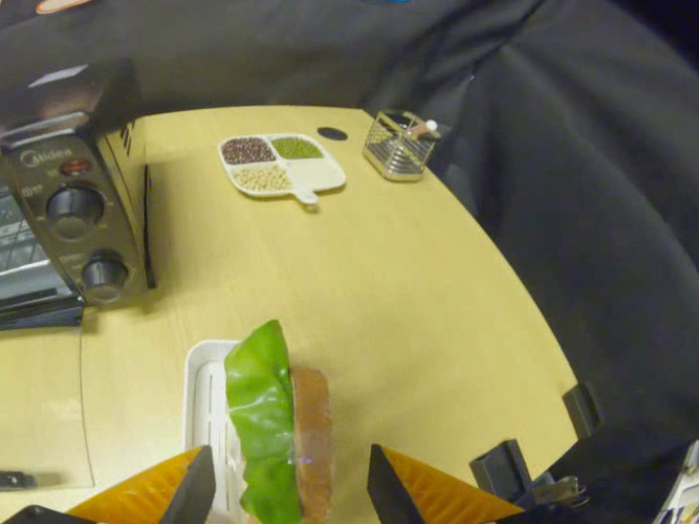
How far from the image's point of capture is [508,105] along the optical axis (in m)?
0.705

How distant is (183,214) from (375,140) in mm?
316

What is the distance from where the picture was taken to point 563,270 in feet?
2.320

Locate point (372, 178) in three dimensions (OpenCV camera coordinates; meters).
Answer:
(0.038, -0.147, 0.515)

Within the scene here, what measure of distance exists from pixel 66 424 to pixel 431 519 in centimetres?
25.9

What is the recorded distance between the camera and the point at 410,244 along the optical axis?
1.389ft

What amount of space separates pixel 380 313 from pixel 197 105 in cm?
54.9

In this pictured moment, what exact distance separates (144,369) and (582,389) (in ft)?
1.497

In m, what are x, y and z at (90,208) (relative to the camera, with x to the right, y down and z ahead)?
(-0.146, -0.044, 0.157)

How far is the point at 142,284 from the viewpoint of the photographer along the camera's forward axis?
24.7 cm

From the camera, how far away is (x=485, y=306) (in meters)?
0.377

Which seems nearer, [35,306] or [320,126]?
[35,306]

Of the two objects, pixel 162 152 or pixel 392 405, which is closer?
pixel 392 405

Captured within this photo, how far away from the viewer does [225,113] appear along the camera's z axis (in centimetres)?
55.7

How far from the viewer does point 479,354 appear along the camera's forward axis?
0.322 m

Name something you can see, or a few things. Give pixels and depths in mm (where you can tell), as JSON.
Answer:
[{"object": "sandwich", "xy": [283, 441]}, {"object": "counter", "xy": [398, 295], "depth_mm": 353}]

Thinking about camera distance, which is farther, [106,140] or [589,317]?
[589,317]

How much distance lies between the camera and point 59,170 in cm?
13.0
